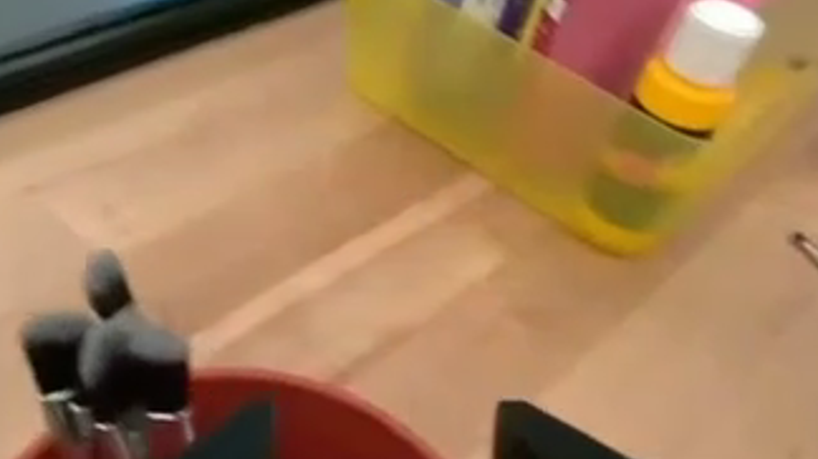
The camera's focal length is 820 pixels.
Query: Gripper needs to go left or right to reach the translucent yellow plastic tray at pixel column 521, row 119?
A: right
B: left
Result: A
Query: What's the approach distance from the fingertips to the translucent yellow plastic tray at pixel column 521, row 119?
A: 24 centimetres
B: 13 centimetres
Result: A
